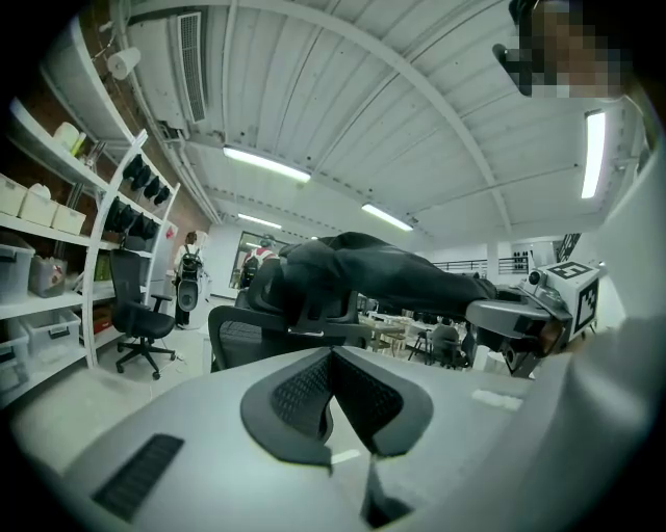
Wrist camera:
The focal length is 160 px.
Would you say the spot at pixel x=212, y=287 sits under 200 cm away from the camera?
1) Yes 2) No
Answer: 2) No
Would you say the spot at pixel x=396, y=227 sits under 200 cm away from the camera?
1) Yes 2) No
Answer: 2) No
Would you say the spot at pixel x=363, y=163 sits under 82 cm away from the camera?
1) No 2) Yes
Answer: 1) No
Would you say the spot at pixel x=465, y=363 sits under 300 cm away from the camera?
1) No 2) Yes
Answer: 2) Yes
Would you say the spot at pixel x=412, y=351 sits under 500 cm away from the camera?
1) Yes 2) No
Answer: 1) Yes
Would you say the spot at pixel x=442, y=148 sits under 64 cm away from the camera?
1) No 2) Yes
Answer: 1) No
